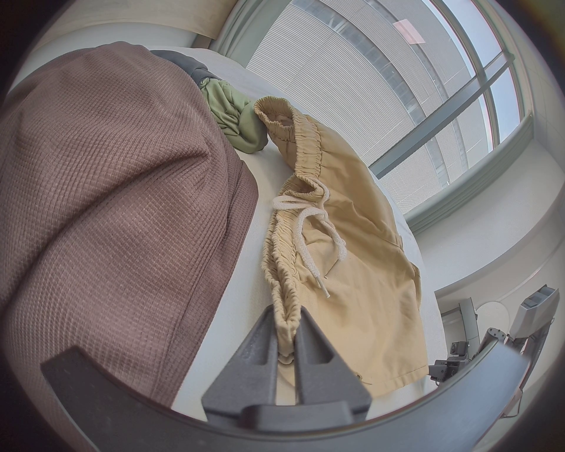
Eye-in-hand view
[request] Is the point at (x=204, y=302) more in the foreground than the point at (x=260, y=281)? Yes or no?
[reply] Yes
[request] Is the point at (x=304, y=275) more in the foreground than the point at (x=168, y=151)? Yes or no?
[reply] No
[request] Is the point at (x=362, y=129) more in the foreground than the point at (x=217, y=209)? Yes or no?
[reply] No
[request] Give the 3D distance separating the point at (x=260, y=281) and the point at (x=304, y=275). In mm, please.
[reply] 34
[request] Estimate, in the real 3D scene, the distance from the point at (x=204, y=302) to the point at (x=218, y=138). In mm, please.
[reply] 127
